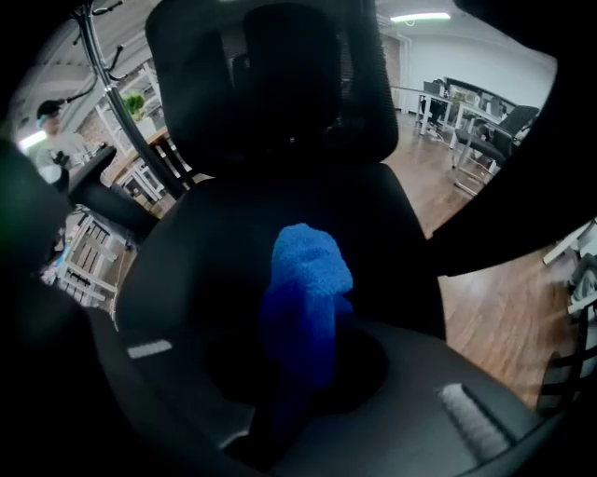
From where the camera is, is pixel <415, 228> the more distant one compared to pixel <391, 164>? (Y/N)
N
From where the camera is, is pixel <421, 190> the more distant one compared to pixel <190, 192>? (Y/N)
Y
From where the camera is, is pixel <423, 183> the more distant one compared to pixel <380, 170>? (Y/N)
Y
How far does the camera sit from pixel <327, 347> in m? Leave out the unit.
0.063
I'd like to know the distance between pixel <391, 164> and pixel <327, 347>. Give it in m. Leave out the unit.
1.840
